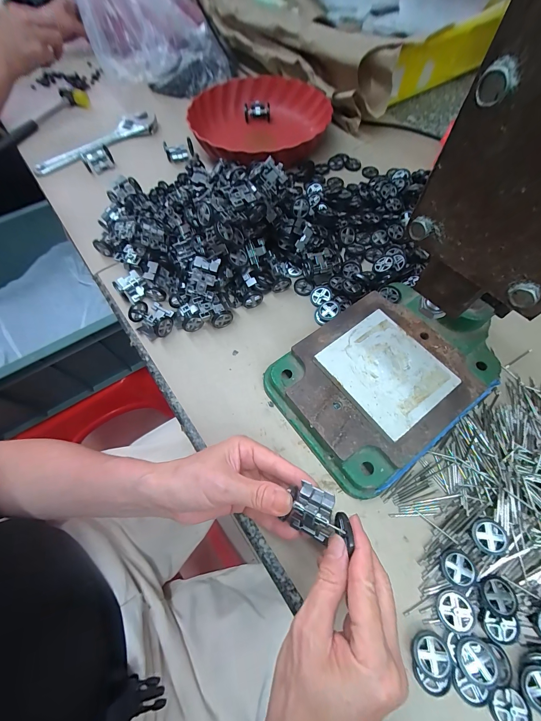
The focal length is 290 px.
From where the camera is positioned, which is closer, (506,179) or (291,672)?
(506,179)

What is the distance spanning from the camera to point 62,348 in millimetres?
442

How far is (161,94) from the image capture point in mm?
618

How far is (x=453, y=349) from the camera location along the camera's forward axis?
30.3 centimetres

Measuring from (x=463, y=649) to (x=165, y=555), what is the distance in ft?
1.23

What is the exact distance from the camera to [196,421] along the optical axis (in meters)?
0.32

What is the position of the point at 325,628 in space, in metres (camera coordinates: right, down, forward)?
(0.033, 0.162, 0.175)

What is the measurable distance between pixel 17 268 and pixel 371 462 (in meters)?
0.78

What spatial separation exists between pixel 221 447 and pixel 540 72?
265 millimetres

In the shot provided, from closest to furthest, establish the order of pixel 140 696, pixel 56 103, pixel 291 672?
pixel 291 672 → pixel 140 696 → pixel 56 103

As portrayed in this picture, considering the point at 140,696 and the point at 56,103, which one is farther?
the point at 56,103

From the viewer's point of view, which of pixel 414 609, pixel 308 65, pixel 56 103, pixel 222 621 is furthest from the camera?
pixel 56 103

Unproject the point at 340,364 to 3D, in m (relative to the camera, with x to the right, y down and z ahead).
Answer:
(0.068, 0.004, 0.284)

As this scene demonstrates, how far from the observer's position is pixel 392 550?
26.3cm

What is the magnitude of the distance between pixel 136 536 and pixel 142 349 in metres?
0.25

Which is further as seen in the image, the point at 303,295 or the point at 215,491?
the point at 303,295

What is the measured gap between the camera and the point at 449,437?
0.990 feet

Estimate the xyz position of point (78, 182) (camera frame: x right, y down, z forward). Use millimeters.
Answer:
(-328, -305, 497)

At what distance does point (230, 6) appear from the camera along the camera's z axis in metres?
0.66

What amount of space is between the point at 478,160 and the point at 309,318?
25.5 centimetres

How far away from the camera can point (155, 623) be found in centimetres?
34.8

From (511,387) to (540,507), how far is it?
12.2 centimetres

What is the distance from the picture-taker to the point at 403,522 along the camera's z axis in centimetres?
27.1
